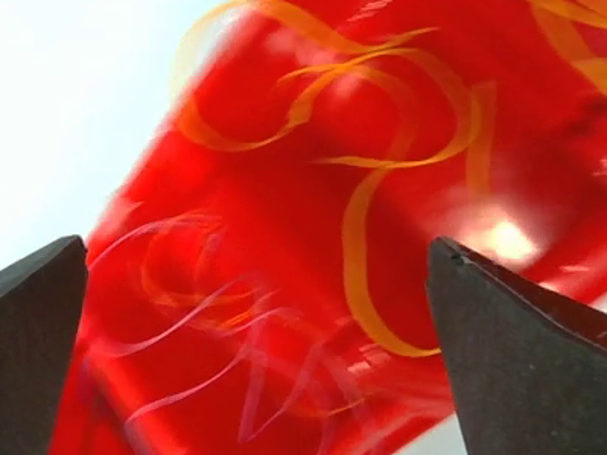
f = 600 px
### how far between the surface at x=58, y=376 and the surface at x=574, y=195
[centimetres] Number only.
22.2

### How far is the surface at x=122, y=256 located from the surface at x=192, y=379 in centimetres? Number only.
7.7

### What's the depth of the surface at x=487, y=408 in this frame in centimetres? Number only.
11.5

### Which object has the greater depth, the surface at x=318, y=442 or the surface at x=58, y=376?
surface at x=318, y=442

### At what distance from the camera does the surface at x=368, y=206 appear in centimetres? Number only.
28.9

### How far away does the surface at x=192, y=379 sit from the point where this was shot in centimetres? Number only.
32.3

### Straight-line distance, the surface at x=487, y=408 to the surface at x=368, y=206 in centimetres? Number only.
18.0

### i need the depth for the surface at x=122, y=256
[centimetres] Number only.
30.3

